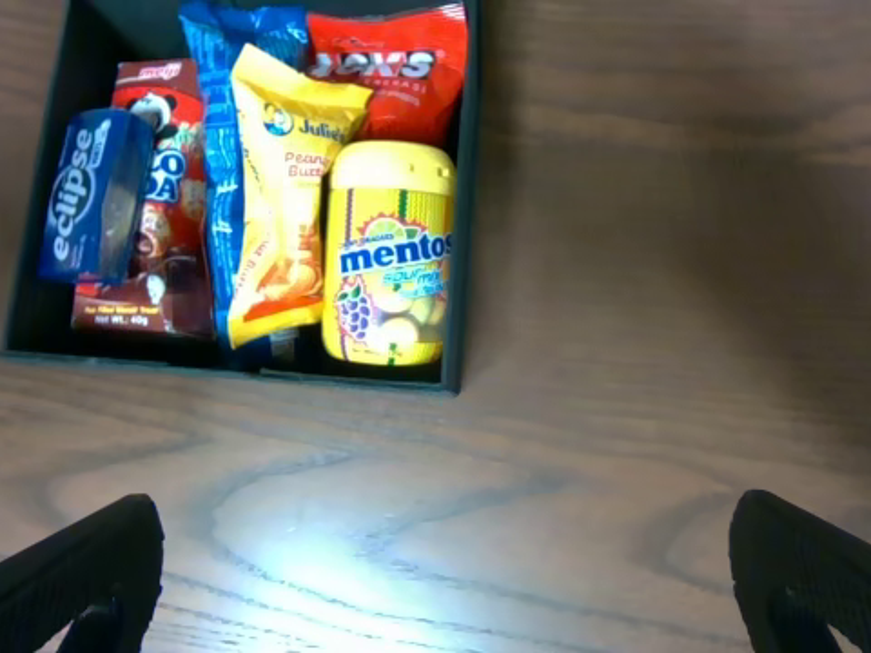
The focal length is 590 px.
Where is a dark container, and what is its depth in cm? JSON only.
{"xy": [118, 29], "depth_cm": 30.4}
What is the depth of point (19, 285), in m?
0.256
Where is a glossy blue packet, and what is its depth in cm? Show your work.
Pixel: (102, 173)
Opposite edges: (78, 282), (116, 110)
Span in the image = sqrt((116 - 78)**2 + (282 - 110)**2) = 176 px
Actual span ~ 7.9 cm
Depth = focal length * actual span / span in the image = 590 * 7.9 / 176 = 26.5 cm
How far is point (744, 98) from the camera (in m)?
0.324
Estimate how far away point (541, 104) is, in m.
0.332
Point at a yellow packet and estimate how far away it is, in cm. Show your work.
Pixel: (300, 111)
Opposite edges: (243, 344), (303, 75)
Span in the image = sqrt((303 - 243)**2 + (344 - 75)**2) = 276 px
Actual span ~ 11.8 cm
Depth = focal length * actual span / span in the image = 590 * 11.8 / 276 = 25.2 cm
